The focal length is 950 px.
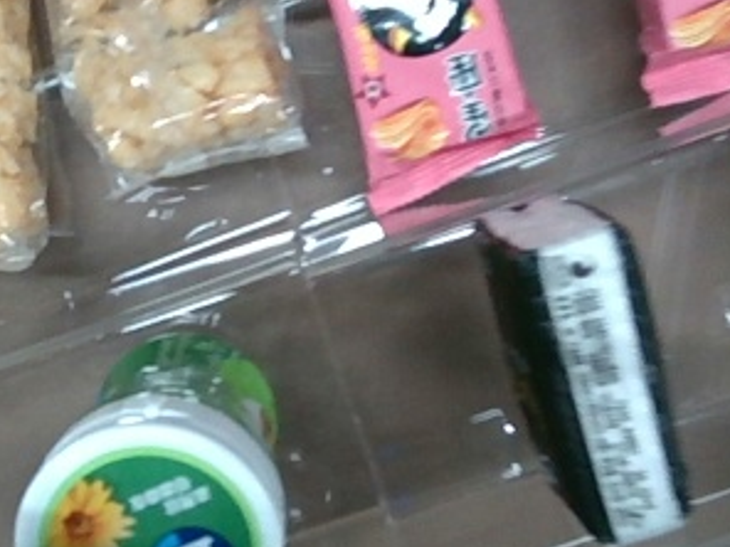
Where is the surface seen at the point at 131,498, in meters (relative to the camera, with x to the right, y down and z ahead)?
(-0.047, 0.045, 0.188)

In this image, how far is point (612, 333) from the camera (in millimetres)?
219

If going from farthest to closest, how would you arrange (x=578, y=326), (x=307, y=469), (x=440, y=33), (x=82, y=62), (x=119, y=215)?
(x=307, y=469), (x=119, y=215), (x=82, y=62), (x=440, y=33), (x=578, y=326)

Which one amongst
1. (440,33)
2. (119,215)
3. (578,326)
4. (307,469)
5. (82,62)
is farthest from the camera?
(307,469)

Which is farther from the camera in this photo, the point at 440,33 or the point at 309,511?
the point at 309,511

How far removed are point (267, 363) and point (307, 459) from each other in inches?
1.60

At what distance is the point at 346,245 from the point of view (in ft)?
1.154

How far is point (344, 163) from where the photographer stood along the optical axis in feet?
1.138

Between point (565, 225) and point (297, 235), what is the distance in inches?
5.57

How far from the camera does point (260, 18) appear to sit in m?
0.300

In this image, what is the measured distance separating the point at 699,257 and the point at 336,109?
0.144m

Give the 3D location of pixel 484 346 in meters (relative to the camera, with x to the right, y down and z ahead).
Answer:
(0.044, 0.027, 0.364)

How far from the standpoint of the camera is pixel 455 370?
0.364 m

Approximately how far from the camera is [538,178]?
34.6cm

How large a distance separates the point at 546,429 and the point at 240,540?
83 millimetres

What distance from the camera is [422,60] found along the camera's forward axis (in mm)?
282

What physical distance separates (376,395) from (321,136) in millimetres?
100

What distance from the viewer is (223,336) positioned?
355 millimetres

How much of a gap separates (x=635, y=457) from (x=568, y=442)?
0.59 inches

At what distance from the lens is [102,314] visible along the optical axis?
0.349m

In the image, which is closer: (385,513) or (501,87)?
(501,87)

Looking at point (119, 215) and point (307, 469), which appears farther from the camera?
point (307, 469)

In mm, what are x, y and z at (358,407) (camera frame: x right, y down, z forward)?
(-3, 51, 364)
